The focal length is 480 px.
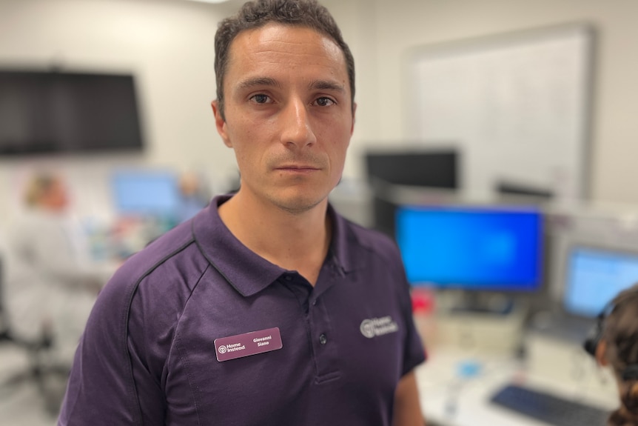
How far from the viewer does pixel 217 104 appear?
0.85 metres

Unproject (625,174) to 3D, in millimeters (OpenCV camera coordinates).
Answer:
(1954, -246, 3037)

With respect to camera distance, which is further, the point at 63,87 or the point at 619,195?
the point at 63,87

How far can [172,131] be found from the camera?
432cm

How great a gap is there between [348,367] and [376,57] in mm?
3808

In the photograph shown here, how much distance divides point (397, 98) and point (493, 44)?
0.93 m

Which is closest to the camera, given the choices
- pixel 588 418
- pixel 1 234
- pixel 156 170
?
pixel 588 418

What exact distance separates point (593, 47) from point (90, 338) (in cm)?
336

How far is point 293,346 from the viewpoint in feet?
2.60

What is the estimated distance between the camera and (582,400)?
4.87ft

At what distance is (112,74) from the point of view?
3.91 meters

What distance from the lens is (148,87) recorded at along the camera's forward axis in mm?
4129

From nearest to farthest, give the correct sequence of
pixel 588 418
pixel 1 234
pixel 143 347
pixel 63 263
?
pixel 143 347
pixel 588 418
pixel 63 263
pixel 1 234

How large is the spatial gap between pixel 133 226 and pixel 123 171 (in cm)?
50

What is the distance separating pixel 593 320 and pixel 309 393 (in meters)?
1.33

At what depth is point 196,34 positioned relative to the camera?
4.11 m

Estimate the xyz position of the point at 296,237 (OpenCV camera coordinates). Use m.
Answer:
(-0.04, 0.04, 0.87)

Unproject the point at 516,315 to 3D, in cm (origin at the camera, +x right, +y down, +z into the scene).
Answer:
(78, 40, 188)

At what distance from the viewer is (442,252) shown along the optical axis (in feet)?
6.32

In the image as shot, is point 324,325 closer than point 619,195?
Yes

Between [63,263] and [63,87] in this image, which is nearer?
[63,263]

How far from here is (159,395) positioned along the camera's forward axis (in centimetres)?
75

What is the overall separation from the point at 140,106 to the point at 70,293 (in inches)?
73.9
